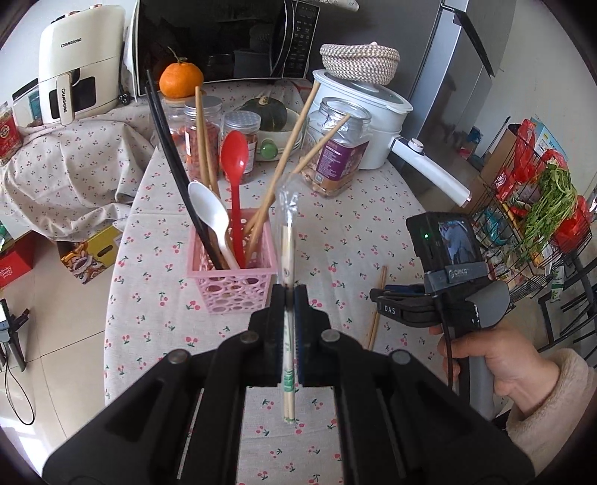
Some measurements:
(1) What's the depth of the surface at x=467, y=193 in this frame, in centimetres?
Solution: Depth: 35.4 centimetres.
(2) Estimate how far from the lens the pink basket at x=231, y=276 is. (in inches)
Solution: Around 7.0 inches.
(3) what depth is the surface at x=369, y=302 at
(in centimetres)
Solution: Around 29.2 centimetres.
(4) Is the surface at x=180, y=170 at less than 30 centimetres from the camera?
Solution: Yes
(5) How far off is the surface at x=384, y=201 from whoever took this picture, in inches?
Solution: 17.4 inches.
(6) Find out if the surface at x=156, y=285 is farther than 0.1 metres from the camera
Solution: Yes
